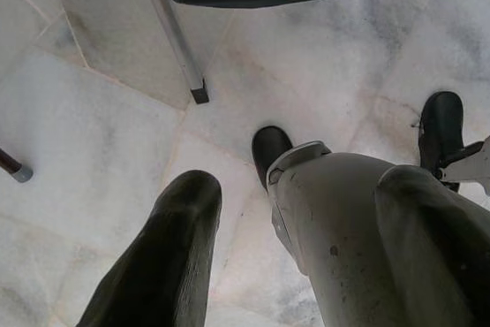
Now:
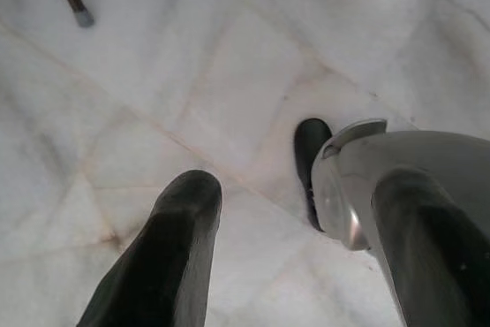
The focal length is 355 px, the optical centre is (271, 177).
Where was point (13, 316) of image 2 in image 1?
out of view
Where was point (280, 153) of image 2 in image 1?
[246, 264]
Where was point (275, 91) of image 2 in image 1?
[230, 209]
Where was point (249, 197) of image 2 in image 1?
[224, 308]
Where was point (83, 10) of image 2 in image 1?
[19, 169]
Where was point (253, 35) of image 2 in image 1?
[199, 160]
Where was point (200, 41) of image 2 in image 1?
[147, 174]
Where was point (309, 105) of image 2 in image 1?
[266, 216]
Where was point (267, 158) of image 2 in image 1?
[235, 271]
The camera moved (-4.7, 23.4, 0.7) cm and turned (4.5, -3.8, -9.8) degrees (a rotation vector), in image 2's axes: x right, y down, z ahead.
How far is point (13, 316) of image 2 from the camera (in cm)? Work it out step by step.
Same point in image 1: out of view, so can't triangulate
Estimated depth ≈ 63.7 cm
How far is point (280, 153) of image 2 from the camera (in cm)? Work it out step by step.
Same point in image 1: (246, 264)
Lens distortion: small
With the camera's turn undone = (246, 264) rotated by (-4.5, 3.8, 9.8) degrees = (252, 290)
Shift in y = 290 - 153 = 137 px
Pixels from centre = 290 - 177 = 113 px
Depth = (focal length · move down - pixels from centre · move ahead) / shift = (355 · 23.4 - 113 · 0.7) / 137 = (8307 - 79.1) / 137 = 8227.9 / 137 = 60.1 cm
